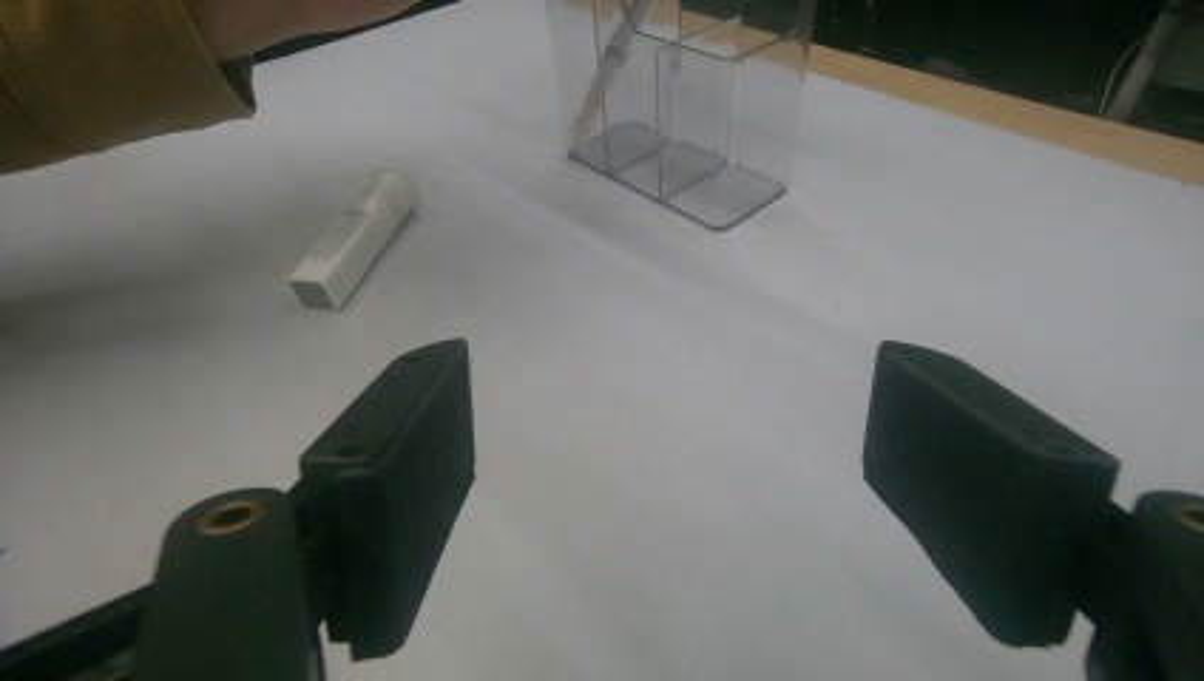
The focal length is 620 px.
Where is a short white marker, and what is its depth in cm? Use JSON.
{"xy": [353, 239], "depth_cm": 29.3}
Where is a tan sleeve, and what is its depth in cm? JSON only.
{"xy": [112, 72], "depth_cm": 23.3}
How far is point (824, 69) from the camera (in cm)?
48.9
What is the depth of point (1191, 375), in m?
0.227
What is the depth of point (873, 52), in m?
1.797
